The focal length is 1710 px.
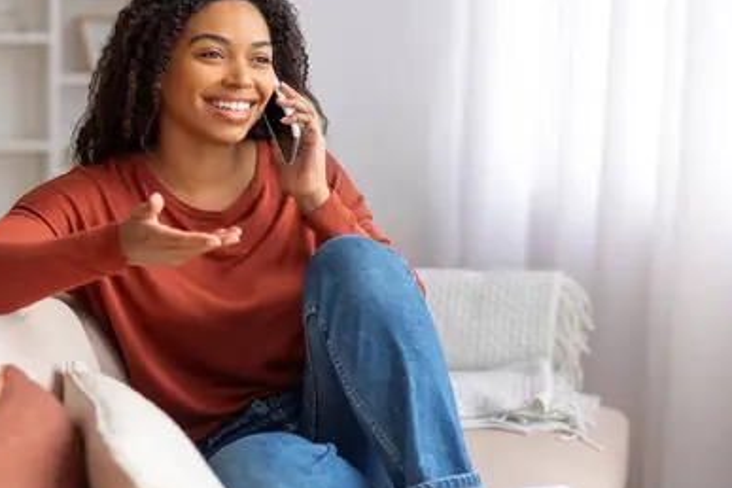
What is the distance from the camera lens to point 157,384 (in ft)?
7.47

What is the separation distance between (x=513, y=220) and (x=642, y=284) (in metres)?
0.48

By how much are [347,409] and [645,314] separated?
1699 millimetres

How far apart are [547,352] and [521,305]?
0.11m

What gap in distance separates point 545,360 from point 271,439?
1.22 m

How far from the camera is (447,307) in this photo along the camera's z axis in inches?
127

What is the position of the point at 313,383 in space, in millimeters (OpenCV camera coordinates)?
(-67, 175, 2151)

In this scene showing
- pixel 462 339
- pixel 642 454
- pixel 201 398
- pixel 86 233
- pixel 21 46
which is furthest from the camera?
pixel 21 46

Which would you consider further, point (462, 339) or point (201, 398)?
point (462, 339)

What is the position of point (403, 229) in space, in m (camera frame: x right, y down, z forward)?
(0.10, -0.04, 4.33)

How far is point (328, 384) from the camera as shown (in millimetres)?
2120

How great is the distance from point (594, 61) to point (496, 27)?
0.37 meters

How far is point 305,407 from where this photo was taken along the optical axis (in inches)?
86.3

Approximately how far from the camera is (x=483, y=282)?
10.8 ft

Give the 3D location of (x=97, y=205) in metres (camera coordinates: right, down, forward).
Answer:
(-0.36, -0.05, 2.30)

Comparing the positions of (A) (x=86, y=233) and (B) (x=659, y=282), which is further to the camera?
(B) (x=659, y=282)

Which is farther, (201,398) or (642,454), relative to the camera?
(642,454)

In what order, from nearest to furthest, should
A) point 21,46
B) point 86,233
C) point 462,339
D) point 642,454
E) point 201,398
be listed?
point 86,233 → point 201,398 → point 462,339 → point 642,454 → point 21,46

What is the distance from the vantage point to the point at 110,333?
7.81 ft

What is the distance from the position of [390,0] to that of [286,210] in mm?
2058

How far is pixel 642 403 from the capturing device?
12.2 feet

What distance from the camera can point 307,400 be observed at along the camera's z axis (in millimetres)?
2180

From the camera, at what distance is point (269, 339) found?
229 centimetres
